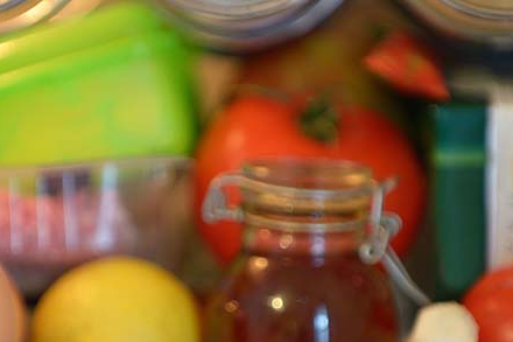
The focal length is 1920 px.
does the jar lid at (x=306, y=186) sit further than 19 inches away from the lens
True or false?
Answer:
true
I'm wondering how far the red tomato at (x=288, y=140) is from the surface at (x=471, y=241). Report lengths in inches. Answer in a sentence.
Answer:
They're about 3.1 inches apart.
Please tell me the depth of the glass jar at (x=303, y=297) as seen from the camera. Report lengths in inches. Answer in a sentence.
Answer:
The depth is 26.7 inches.
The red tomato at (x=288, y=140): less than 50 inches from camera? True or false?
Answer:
true
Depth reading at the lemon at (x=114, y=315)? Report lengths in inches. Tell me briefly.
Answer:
26.9 inches from the camera.
